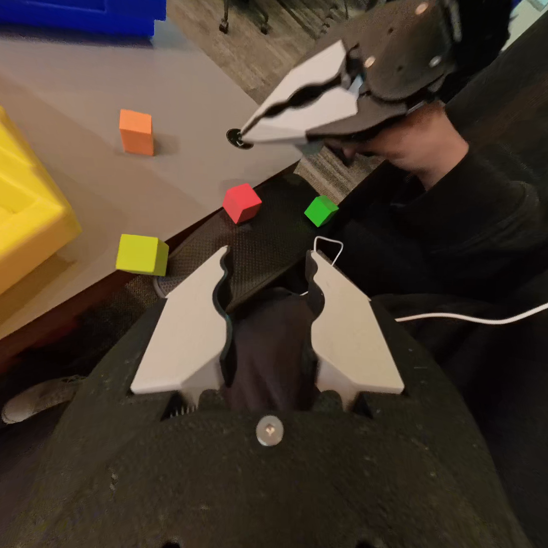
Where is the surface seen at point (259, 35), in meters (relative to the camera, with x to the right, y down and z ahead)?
(-0.110, -1.816, 1.751)

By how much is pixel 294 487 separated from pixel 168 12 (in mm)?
2294

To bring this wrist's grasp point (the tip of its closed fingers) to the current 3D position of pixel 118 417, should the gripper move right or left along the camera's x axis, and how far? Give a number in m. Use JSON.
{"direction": "left", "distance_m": 0.038}

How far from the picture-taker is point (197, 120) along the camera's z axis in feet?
0.90

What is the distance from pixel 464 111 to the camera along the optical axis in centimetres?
32.6

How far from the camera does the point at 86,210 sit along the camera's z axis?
0.19 meters

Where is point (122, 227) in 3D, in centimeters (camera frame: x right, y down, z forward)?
(-12.8, -3.9, 19.5)

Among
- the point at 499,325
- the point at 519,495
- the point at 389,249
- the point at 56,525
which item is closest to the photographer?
the point at 56,525

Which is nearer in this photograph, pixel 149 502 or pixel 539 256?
pixel 149 502

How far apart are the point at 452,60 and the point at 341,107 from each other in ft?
0.23

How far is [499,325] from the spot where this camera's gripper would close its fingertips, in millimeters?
185

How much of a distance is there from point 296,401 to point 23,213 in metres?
0.22

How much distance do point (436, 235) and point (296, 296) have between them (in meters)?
0.17

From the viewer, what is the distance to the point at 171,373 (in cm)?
6.6

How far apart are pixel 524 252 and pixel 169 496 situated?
320 mm

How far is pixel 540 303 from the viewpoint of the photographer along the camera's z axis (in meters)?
0.17

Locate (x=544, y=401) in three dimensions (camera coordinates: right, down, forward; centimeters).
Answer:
(15.1, 7.1, 12.9)

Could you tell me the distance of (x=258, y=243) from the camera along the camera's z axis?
239 millimetres

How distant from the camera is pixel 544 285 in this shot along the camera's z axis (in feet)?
0.60

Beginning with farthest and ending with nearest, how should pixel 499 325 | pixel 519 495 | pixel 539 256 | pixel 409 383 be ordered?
pixel 539 256 → pixel 499 325 → pixel 519 495 → pixel 409 383

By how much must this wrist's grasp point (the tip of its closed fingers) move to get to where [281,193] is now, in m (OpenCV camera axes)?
(0.009, -0.083, 0.126)

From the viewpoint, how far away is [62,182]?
19.2 cm

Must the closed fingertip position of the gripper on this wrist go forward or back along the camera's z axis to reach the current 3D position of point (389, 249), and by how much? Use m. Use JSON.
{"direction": "forward", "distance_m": 0.212}

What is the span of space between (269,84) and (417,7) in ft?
5.83

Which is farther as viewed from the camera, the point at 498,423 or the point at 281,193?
the point at 281,193

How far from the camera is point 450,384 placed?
0.06 metres

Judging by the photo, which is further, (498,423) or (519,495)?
(498,423)
